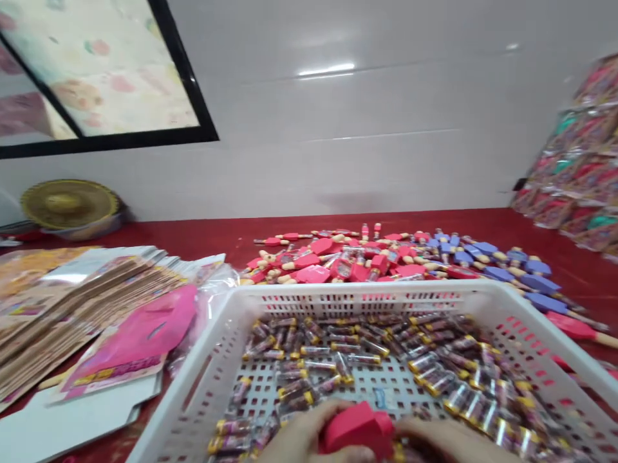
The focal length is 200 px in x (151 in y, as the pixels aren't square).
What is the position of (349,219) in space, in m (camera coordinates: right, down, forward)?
(0.230, -0.095, 1.149)

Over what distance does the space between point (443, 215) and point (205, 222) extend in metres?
1.436

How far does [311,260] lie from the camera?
60.5cm

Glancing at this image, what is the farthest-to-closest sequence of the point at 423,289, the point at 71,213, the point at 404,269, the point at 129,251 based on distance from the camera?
the point at 71,213 > the point at 129,251 > the point at 404,269 > the point at 423,289

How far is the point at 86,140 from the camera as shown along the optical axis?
105.4 cm

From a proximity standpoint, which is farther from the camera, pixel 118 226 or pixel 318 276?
pixel 118 226

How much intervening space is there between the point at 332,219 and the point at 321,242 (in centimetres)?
54.6

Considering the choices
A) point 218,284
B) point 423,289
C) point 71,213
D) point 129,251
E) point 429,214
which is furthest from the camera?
point 71,213

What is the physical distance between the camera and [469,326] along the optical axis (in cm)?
47.1

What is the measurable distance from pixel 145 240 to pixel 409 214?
1532mm

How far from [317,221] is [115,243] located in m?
1.267

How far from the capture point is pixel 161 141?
103.4cm

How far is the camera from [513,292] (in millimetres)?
390

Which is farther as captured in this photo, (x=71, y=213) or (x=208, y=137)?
(x=71, y=213)

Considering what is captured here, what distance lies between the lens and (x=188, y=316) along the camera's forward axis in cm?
57.5

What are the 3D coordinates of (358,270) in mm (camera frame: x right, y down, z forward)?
(135, 140, 549)

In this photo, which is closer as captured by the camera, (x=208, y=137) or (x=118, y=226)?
(x=208, y=137)

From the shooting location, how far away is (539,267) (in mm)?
652

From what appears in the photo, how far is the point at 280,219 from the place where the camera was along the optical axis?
1.262 meters

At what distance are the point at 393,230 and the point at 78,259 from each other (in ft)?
4.214

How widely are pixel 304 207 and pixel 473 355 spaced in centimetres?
159.0

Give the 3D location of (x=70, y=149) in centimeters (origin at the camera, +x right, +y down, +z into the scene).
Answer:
(-128.5, -58.9, 113.1)

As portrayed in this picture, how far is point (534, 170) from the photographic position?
91.7cm
